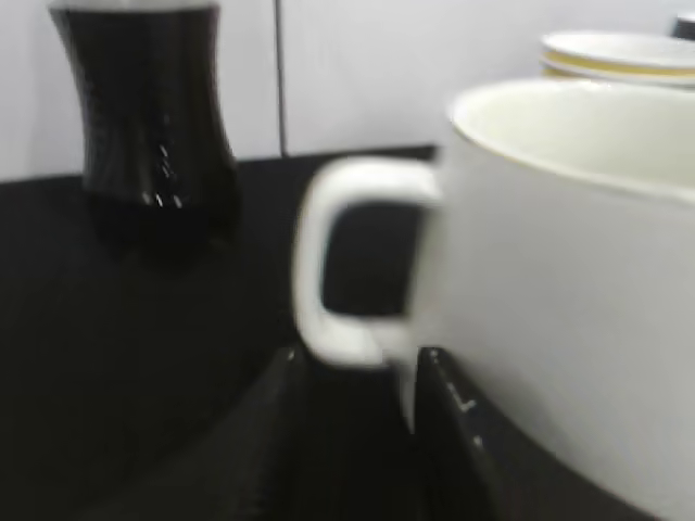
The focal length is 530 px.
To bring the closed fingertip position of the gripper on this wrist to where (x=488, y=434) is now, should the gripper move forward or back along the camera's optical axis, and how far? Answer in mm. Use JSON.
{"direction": "back", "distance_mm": 38}

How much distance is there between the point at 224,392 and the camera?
0.483 ft

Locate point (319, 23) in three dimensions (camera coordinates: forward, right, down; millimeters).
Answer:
(300, -16, -123)

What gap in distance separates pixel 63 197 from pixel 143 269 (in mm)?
87

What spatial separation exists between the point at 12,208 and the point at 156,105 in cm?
10.4

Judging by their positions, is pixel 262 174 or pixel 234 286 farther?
pixel 262 174

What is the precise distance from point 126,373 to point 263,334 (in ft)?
0.13

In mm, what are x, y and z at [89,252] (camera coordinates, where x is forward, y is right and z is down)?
(206, -99, 4)

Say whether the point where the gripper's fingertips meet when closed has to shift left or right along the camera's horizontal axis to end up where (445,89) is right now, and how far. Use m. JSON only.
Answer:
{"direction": "right", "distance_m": 0.061}

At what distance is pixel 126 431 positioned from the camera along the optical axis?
0.13 metres

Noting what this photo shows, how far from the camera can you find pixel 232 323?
6.79 inches

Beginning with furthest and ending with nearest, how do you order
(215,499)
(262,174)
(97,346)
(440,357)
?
(262,174) > (97,346) > (440,357) > (215,499)

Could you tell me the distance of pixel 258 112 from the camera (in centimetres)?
30.9

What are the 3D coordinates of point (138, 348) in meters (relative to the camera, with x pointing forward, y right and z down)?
(0.158, -0.061, 0.031)

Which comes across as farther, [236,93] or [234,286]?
[236,93]

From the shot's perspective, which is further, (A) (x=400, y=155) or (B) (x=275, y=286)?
(A) (x=400, y=155)

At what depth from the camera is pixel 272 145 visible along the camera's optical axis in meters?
0.32

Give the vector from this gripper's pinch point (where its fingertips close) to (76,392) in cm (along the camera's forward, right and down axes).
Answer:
(2.3, -7.4, 0.4)

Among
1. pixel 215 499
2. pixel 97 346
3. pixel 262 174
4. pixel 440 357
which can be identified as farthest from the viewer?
pixel 262 174

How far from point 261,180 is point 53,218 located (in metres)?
0.10

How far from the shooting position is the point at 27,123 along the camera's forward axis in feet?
0.87

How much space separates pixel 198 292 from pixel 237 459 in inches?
4.61

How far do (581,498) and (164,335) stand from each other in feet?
0.43

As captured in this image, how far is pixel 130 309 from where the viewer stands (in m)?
0.17

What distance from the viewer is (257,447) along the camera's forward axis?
7.8 centimetres

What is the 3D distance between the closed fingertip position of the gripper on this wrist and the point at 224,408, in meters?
0.04

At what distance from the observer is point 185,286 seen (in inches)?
7.37
